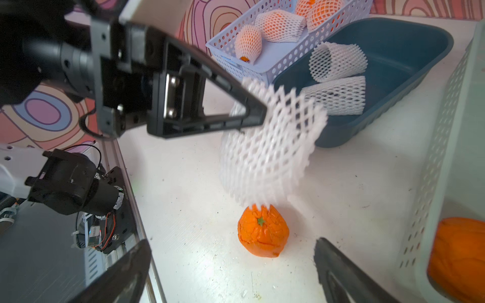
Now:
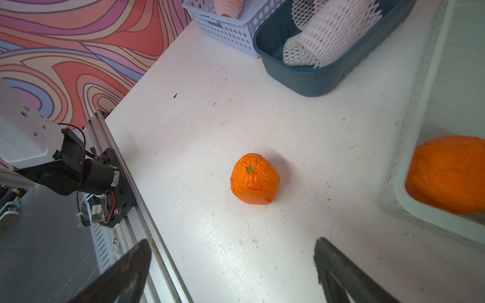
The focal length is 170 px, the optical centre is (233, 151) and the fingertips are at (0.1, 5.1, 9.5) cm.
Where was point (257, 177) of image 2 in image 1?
[267, 231]
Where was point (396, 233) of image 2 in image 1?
out of view
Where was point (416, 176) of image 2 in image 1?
[435, 257]
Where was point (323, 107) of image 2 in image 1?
[335, 160]
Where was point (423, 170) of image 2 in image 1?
[443, 253]
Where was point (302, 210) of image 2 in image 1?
[310, 269]
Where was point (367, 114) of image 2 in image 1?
[380, 174]
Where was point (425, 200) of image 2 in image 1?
[446, 288]
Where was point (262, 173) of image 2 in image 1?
[273, 226]
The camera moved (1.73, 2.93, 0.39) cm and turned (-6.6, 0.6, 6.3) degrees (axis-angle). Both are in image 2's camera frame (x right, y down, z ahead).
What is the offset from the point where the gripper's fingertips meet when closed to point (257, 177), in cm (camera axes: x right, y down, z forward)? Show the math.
Match in image 1: (267, 231)
Lens distortion: small, but non-square pixels can throw off triangulation
Depth by eye ≈ 20.6 cm
Right of the camera ≈ 2.8 cm
Down from the camera ≈ 3.0 cm
From the fingertips = (right, down, depth) - fingertips = (2.8, 3.0, 20.6) - (0.1, 5.1, 9.5) = (2.7, -2.1, 11.1) cm
Between the fingers? no
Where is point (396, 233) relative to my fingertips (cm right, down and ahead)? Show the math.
Match in image 1: out of view, so can't triangulate
Depth by eye ≈ 18.4 cm
Right of the camera ≈ 17.7 cm
Down from the camera ≈ 8.4 cm
From the fingertips = (right, down, depth) - fingertips = (17.7, 8.4, 18.4) - (0.1, 5.1, 9.5) = (17.6, 3.3, 8.9) cm
Between the fingers? no
